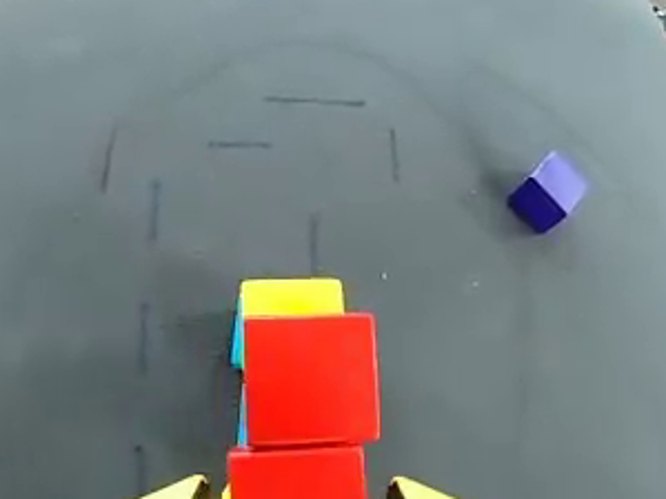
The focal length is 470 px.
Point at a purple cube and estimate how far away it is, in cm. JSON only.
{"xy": [553, 187], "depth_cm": 22.0}
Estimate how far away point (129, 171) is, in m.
0.24
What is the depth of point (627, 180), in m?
0.26
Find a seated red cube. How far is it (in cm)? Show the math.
Position in the image: (311, 364)
Edge pixels: (244, 383), (375, 377)
Size in pixels = sqrt((375 - 244)^2 + (383 - 377)^2) = 131 px
True size: about 3.0 cm
Depth = focal length * true size / size in pixels = 470 * 3.0 / 131 = 10.8 cm
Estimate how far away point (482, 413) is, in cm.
22.2
